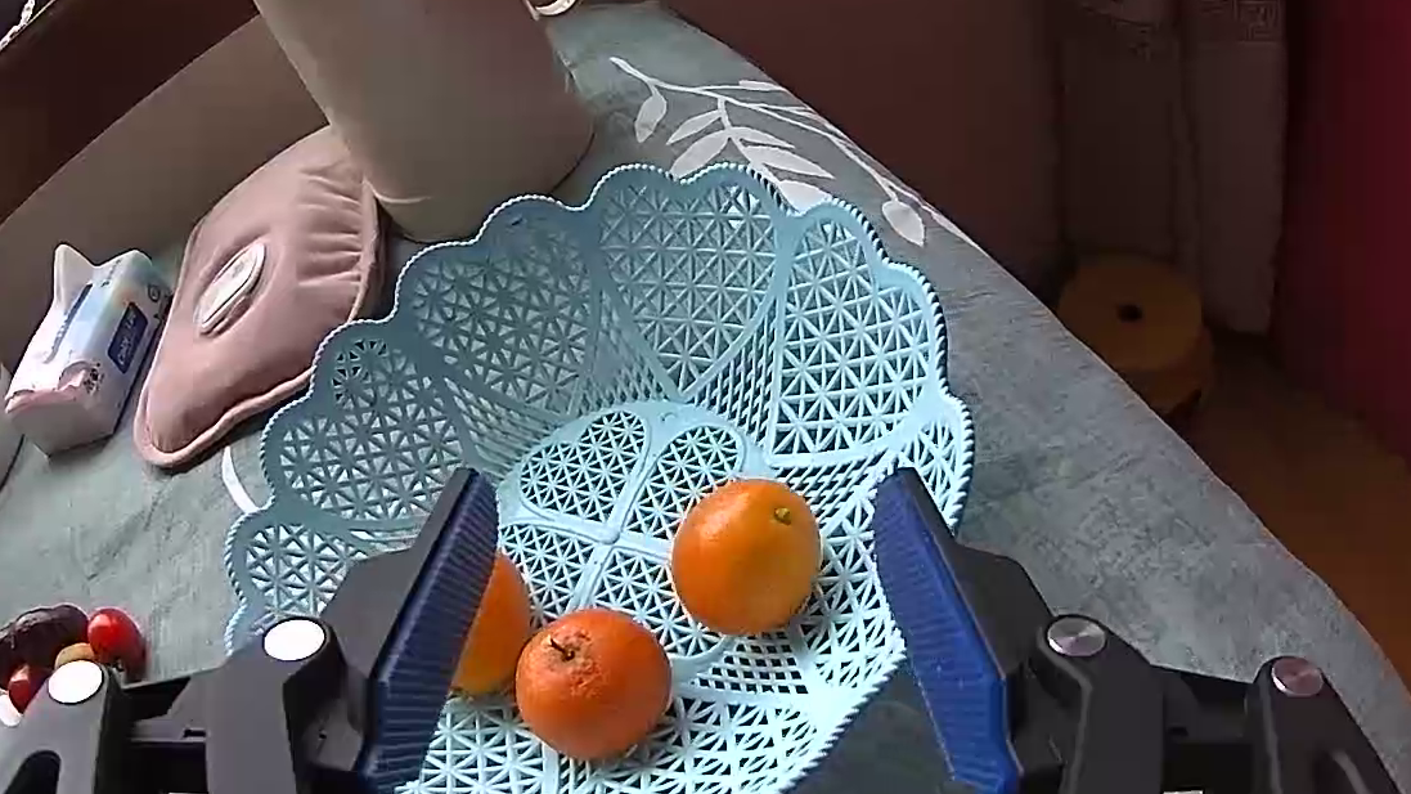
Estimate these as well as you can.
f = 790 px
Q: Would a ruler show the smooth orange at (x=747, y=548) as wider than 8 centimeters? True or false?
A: false
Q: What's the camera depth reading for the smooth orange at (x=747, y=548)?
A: 18.1 centimeters
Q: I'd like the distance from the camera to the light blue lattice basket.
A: 27.0 centimeters
